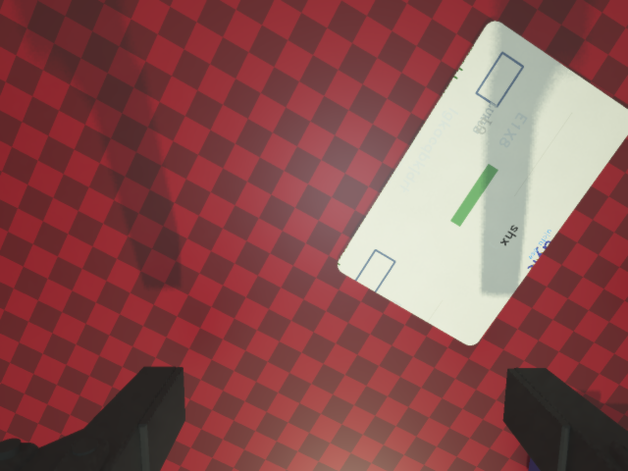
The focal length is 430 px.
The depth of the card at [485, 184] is 13.1 cm.
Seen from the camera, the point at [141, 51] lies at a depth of 12.4 cm.
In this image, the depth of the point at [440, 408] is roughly 14.7 cm.
